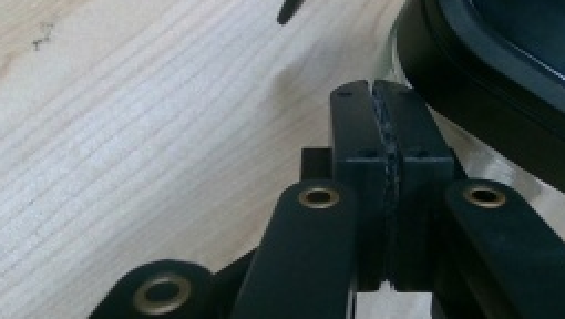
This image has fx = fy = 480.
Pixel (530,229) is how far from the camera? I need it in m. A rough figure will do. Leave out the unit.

0.07

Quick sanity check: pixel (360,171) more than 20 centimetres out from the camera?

no

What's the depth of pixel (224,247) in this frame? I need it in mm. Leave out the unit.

151

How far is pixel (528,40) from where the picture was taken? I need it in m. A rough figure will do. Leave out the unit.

0.08

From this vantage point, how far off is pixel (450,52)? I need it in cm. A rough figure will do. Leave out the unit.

9

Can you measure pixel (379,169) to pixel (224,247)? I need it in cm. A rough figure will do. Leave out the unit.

8

